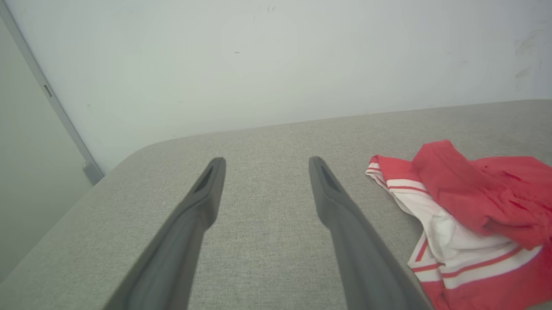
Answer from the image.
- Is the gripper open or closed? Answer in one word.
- Open
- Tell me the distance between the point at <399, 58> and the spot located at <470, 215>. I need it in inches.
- The estimated distance from the spot located at <470, 215> to the point at <399, 58> is 21.5 in.
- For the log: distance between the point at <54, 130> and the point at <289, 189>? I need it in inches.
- The direct distance between the point at <54, 130> and the point at <289, 189> works out to 32.1 in.
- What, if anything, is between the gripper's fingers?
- Nothing, it is empty
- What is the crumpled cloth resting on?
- The crumpled cloth is lying on a grey surface.
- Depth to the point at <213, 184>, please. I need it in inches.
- The range from the camera to the point at <213, 184> is 3.4 in.
